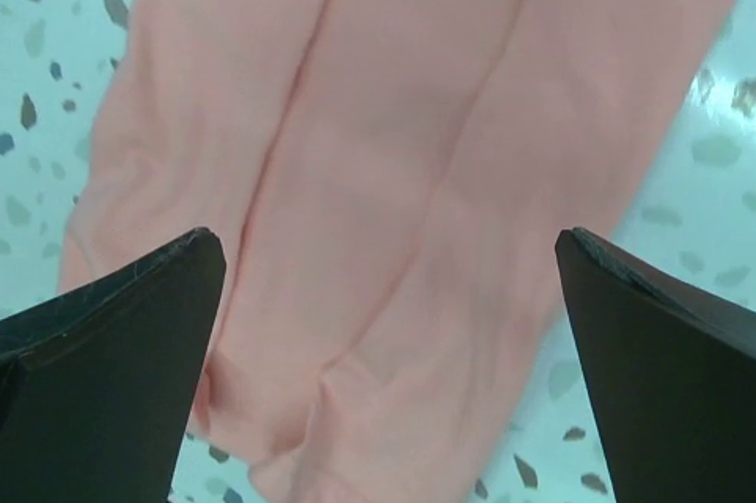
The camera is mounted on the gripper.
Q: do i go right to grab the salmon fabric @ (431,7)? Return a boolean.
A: True
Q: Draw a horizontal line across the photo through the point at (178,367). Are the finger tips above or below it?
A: Above
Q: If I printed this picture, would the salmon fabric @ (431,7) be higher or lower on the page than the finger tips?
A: Higher
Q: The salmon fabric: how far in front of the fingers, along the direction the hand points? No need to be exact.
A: About 15 cm
